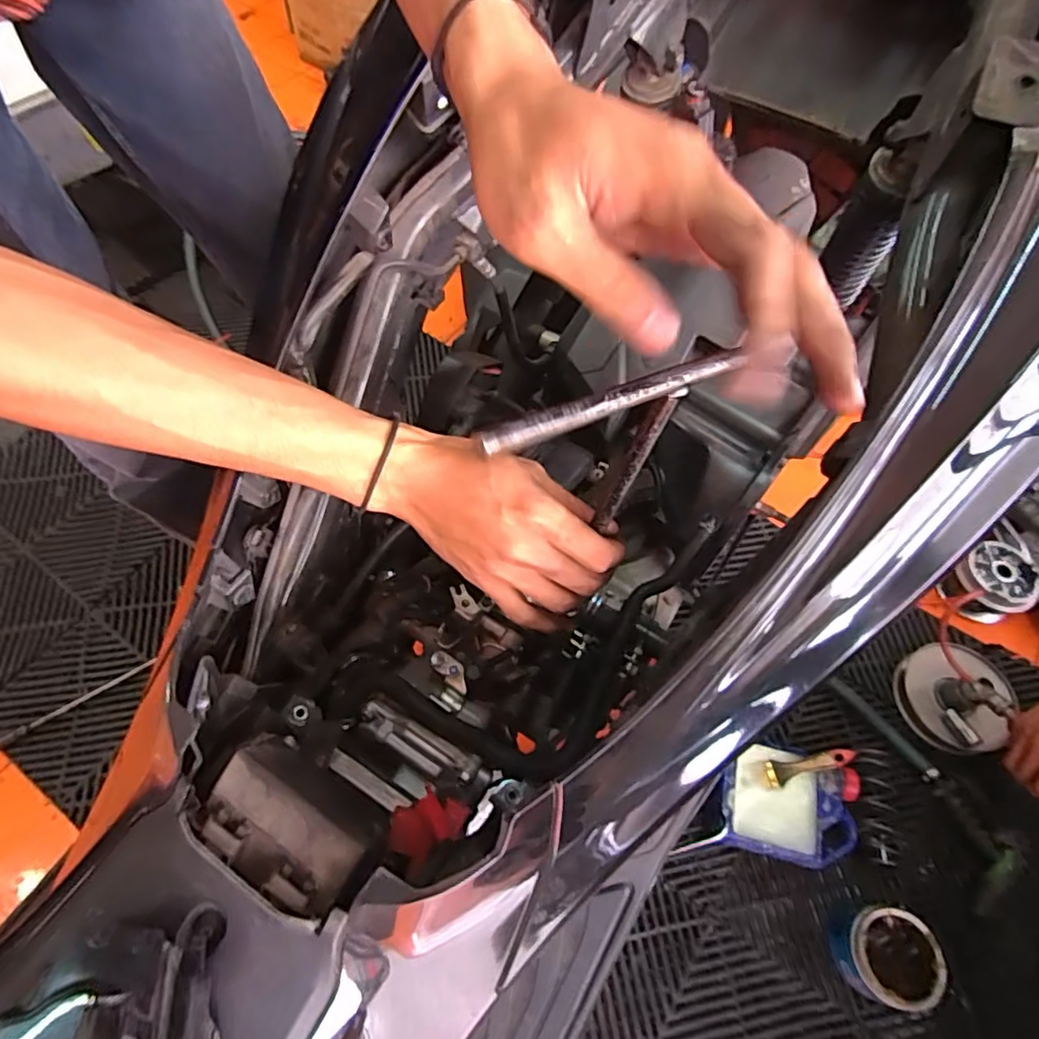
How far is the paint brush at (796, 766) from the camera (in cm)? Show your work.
Opposite edges: (748, 767), (855, 753)
Real span across the line of sight ≈ 14.8 cm
Apparent span = √((855 − 748)² + (767 − 753)²) = 108 px
Focal length ≈ 600 px
Distance from the camera = focal length × real span / apparent span = 600 × 14.8 / 108 = 82.2 cm
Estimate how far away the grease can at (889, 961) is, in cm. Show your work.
Opposite edges: (833, 959), (946, 959)
Real span across the line of sight ≈ 13.9 cm
Apparent span = 946 − 833 = 113 px
Distance from the camera = focal length × real span / apparent span = 600 × 13.9 / 113 = 73.8 cm
